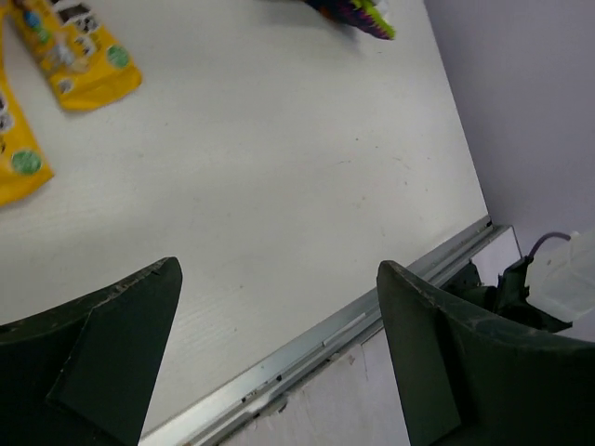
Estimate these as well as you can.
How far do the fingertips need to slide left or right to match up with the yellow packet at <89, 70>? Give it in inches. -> left 5.6 in
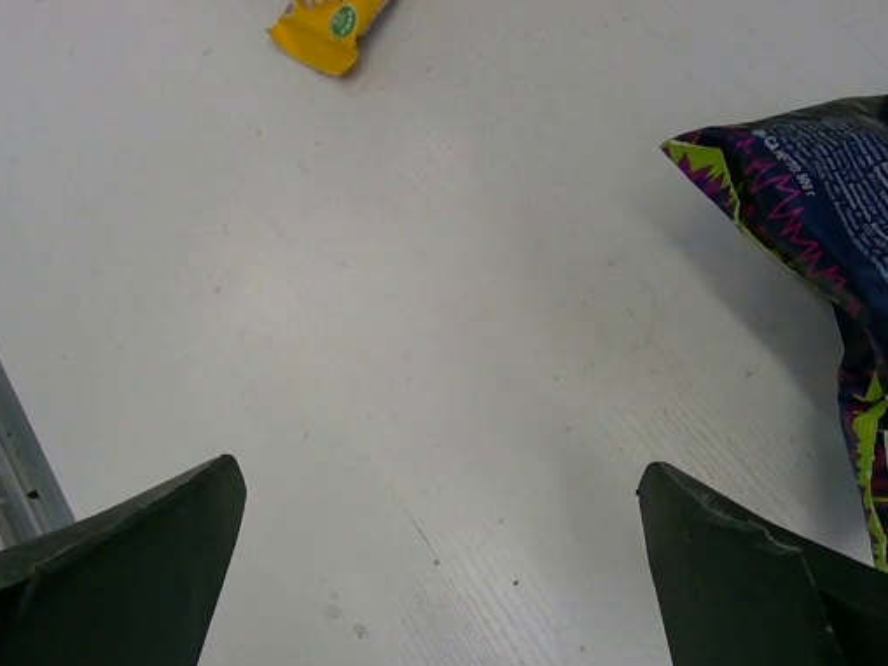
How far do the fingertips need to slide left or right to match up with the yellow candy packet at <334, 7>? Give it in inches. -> left 2.5 in
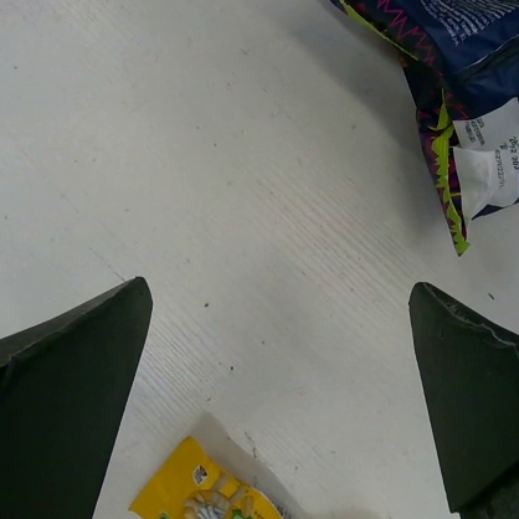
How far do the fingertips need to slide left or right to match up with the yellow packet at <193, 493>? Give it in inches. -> left 1.9 in
